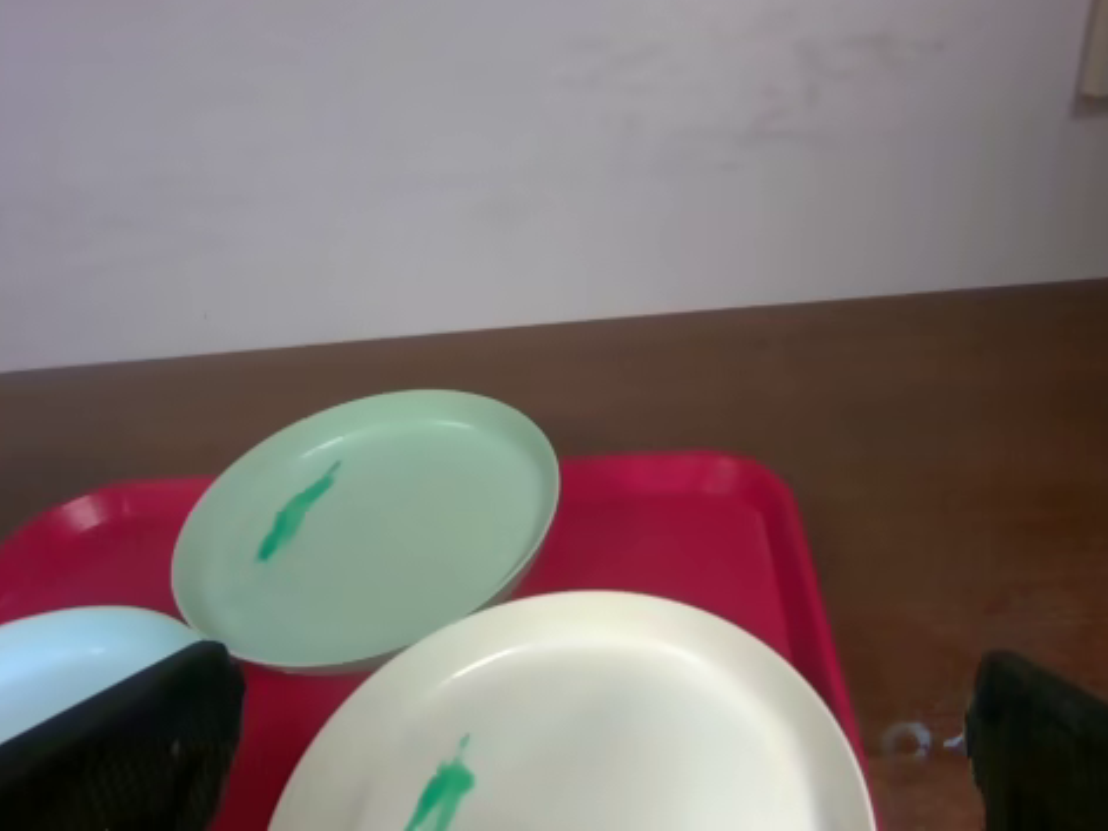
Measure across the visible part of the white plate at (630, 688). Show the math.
Actual size ≈ 17.3 cm
Opposite edges: (339, 711), (829, 711)
Size in pixels = 829 - 339 = 490 px
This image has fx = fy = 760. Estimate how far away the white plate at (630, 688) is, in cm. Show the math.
Distance = focal length · actual size / size in pixels = 760 · 17.3 / 490 = 26.8 cm
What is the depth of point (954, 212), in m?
0.56
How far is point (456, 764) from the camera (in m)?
0.27
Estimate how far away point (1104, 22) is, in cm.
49.0
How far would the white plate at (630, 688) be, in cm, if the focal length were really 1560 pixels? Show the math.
Distance = focal length · actual size / size in pixels = 1560 · 17.3 / 490 = 55.1 cm
